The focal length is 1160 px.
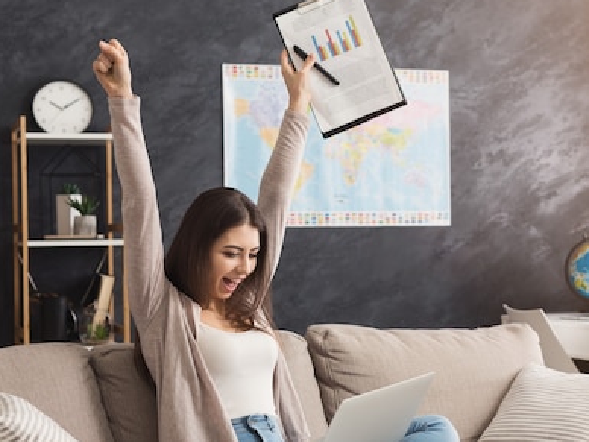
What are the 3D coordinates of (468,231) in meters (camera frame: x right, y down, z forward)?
(0.71, 0.04, 4.69)

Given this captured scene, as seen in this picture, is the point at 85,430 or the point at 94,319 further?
the point at 94,319

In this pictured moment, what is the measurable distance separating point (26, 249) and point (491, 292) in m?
1.90

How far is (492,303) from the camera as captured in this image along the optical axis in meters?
4.72

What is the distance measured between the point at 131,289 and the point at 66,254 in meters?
1.40

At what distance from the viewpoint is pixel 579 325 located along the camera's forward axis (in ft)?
13.9

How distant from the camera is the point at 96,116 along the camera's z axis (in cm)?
421

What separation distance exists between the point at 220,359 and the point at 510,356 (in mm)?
1110

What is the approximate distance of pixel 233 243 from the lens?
9.56 feet

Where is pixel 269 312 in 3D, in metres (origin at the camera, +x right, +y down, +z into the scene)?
(-0.07, 0.25, 3.12)

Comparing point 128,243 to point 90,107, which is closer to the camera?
point 128,243

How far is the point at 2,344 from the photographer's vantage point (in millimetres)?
4118

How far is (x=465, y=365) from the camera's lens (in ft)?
11.4

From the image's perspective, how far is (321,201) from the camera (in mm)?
4471

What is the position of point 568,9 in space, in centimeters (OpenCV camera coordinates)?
(115, -89, 486)

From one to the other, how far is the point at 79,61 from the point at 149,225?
5.01 feet

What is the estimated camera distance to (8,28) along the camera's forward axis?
412 centimetres

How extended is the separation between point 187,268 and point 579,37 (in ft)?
8.48

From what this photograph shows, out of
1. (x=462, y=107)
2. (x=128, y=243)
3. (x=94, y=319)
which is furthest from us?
(x=462, y=107)

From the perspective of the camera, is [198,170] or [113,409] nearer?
[113,409]

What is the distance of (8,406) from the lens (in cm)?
247

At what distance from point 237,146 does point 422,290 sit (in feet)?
3.12

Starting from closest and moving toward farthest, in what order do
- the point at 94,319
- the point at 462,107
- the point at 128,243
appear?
the point at 128,243 → the point at 94,319 → the point at 462,107
